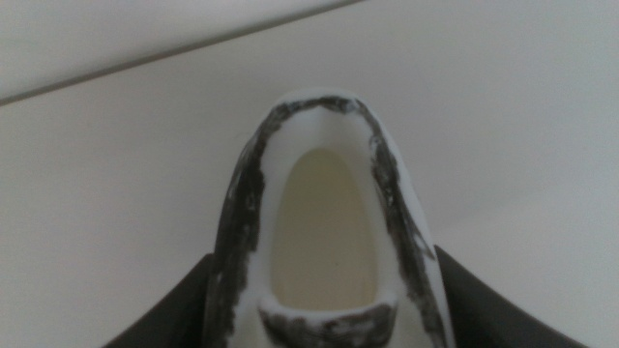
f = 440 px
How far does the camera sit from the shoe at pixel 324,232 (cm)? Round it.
about 13 centimeters
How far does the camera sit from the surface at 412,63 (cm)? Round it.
about 17 centimeters
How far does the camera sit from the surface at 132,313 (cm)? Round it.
about 15 centimeters
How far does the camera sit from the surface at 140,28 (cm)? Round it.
about 17 centimeters
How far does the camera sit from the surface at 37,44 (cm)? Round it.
about 17 centimeters
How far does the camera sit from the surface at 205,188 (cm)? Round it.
about 16 centimeters
